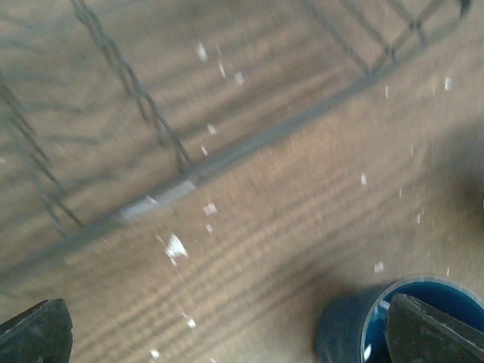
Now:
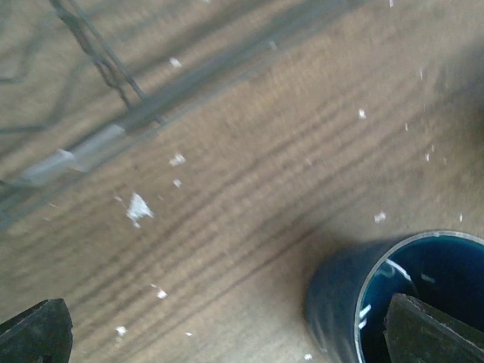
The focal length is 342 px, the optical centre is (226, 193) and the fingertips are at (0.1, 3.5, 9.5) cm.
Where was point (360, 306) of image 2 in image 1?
[364, 340]
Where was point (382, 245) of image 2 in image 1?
[383, 287]
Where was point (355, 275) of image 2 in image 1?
[358, 312]
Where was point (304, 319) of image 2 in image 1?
[313, 353]
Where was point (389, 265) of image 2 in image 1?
[385, 308]
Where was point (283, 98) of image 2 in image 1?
[299, 164]
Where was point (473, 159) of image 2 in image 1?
[457, 223]
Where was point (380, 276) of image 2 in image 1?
[378, 317]
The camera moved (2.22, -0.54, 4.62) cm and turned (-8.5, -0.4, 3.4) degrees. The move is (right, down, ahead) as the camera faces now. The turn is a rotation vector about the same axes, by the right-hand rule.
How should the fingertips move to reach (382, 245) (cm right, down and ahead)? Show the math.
Same point in image 1: (383, 287)
Lens distortion: small
Without the rotation = (383, 287) rotated by (8.5, 0.4, -3.4) degrees = (385, 225)
Disparity in y = 225 - 245 = -20 px
Pixels from centre = 225 - 193 = 32 px
Depth = (focal length · move down - pixels from centre · move ahead) / disparity = (342 · (-0.54) - 32 · 4.62) / (-20) = (-184.68 - 147.84) / (-20) = -332.52 / (-20) = 16.6 cm
Right of the camera = (x - centre x) · depth / focal length = (382 - 226) · 16.6 / 342 = 7.6 cm
Down from the camera = (y - centre y) · depth / focal length = (245 - 193) · 16.6 / 342 = 2.5 cm
Offset = (right, down, depth) - fingertips = (7.6, 2.5, 16.6) - (0.1, 3.5, 9.5) = (7.5, -1.0, 7.1) cm
Between the fingers? no
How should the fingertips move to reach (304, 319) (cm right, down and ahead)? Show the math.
Same point in image 1: (313, 353)
Lens distortion: small
Without the rotation = (313, 353) rotated by (8.5, 0.4, -3.4) degrees = (318, 290)
Disparity in y = 290 - 319 = -29 px
Pixels from centre = 290 - 193 = 97 px
Depth = (focal length · move down - pixels from centre · move ahead) / disparity = (342 · (-0.54) - 97 · 4.62) / (-29) = (-184.68 - 448.14) / (-29) = -632.82 / (-29) = 21.8 cm
Right of the camera = (x - centre x) · depth / focal length = (304 - 226) · 21.8 / 342 = 5.0 cm
Down from the camera = (y - centre y) · depth / focal length = (319 - 193) · 21.8 / 342 = 8.0 cm
Offset = (right, down, depth) - fingertips = (5.0, 8.0, 21.8) - (0.1, 3.5, 9.5) = (4.9, 4.5, 12.3) cm
Between the fingers? no
